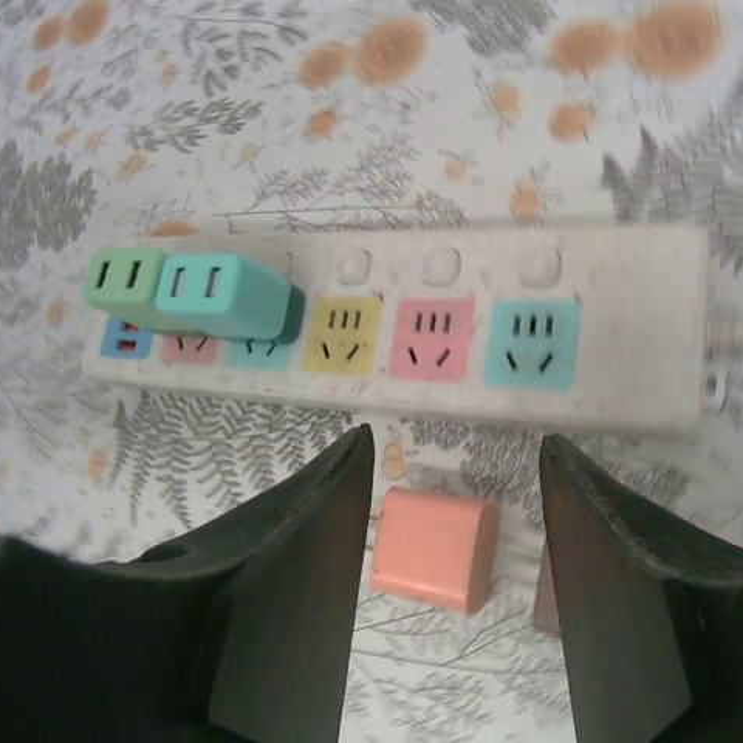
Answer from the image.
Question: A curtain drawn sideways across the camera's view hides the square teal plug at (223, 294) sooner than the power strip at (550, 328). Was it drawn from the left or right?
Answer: Left.

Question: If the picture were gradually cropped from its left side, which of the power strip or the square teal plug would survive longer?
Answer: The power strip.

